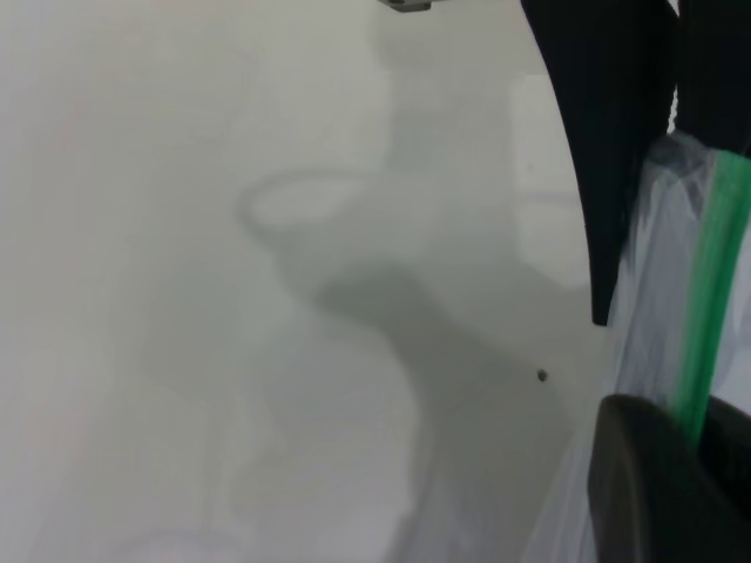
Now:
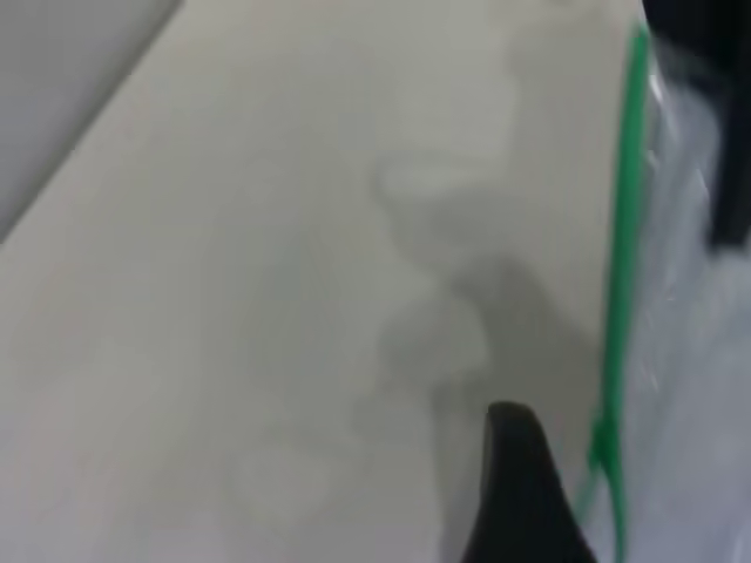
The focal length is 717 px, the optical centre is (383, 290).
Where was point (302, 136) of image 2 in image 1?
[137, 81]
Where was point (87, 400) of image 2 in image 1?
out of view
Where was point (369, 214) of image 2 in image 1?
[223, 165]
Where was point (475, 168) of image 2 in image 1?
[341, 101]
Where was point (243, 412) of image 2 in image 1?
[94, 411]
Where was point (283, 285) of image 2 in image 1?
[129, 259]
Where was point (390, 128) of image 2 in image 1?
[240, 62]
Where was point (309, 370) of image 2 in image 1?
[167, 353]
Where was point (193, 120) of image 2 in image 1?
[5, 73]
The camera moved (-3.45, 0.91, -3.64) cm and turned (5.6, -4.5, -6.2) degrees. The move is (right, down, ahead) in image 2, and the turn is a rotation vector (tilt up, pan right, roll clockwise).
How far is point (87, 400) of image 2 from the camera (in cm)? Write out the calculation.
Same point in image 1: out of view, so can't triangulate
Depth ≈ 32.8 cm
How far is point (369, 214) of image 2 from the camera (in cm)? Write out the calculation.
Same point in image 1: (223, 165)
Lens distortion: small
With the camera's turn undone = (223, 165) rotated by (-5.6, 4.5, 6.2) degrees = (293, 224)
Shift in x = 293 - 369 = -76 px
Pixels from centre = 293 - 383 = -90 px
Depth = (focal length * move right - pixels from centre * move ahead) / shift = (717 * (-3.45) - (-90) * (-3.64)) / (-76) = (-2473.65 - 327.6) / (-76) = -2801.25 / (-76) = 36.9 cm
